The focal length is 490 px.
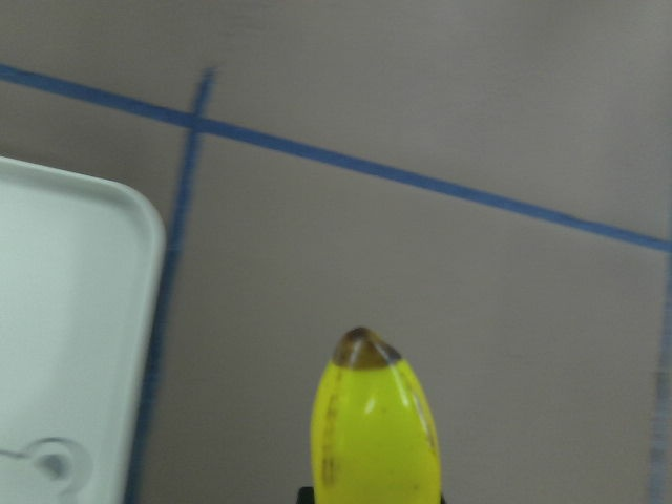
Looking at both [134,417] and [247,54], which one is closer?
[134,417]

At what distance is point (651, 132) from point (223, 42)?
0.38m

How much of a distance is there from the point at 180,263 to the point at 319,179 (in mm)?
112

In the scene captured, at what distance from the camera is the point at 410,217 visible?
36.7 cm

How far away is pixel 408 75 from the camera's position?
37.3cm

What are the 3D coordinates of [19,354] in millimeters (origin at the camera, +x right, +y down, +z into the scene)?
(-187, 59, 287)

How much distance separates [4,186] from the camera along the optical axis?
287mm

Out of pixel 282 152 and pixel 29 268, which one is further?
pixel 282 152

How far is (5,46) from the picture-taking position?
0.29 m

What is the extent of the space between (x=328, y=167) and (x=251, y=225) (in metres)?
0.07

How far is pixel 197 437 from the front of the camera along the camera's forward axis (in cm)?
31.6

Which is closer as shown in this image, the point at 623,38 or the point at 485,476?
the point at 485,476

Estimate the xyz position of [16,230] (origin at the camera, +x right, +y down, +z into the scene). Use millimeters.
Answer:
(-190, -14, 289)

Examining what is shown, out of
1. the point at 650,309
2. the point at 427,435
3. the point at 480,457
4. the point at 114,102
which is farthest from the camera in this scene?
the point at 650,309

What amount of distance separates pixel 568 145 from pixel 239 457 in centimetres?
35.7

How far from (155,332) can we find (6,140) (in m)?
0.15

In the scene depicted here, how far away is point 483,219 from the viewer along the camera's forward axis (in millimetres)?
385

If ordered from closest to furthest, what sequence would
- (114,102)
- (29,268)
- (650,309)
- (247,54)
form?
(29,268) → (114,102) → (247,54) → (650,309)

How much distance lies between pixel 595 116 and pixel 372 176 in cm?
21.9

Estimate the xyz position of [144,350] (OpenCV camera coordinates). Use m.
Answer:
(-0.121, 0.060, 0.309)

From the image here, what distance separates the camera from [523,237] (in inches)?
15.57

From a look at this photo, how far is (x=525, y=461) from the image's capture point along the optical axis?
38.5 centimetres

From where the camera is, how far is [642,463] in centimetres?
41.8
